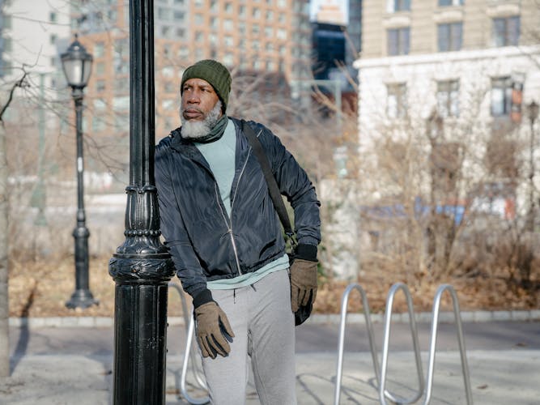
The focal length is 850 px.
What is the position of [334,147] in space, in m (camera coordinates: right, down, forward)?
(1.22, -1.04, 16.03)

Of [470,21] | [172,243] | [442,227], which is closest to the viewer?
[172,243]

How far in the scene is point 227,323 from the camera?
3389 mm

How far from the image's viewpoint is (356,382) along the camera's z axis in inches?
274

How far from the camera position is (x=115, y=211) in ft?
79.4

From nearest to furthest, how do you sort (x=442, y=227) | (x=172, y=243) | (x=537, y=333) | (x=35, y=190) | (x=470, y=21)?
(x=172, y=243) → (x=537, y=333) → (x=442, y=227) → (x=35, y=190) → (x=470, y=21)

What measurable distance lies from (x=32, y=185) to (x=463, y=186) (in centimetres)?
745

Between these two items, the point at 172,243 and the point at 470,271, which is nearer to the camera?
the point at 172,243

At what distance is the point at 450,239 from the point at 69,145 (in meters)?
8.13

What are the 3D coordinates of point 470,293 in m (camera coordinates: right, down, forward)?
(2.89, 1.31, 12.31)

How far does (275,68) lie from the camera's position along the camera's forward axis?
2485 centimetres

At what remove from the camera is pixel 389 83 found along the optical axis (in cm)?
1465

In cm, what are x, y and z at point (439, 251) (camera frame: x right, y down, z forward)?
(245, 71, 1241)

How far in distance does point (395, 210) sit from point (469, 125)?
1758 millimetres

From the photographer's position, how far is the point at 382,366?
5.58 m

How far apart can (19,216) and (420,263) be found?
6960 millimetres

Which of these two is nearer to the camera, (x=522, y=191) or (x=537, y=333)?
(x=537, y=333)

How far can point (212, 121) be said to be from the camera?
3474 mm

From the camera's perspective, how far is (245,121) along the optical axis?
370 centimetres

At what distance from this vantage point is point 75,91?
11442 millimetres

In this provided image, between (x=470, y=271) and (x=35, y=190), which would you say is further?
(x=35, y=190)

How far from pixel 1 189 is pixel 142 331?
3846mm

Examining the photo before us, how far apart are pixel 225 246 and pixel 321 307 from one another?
804cm
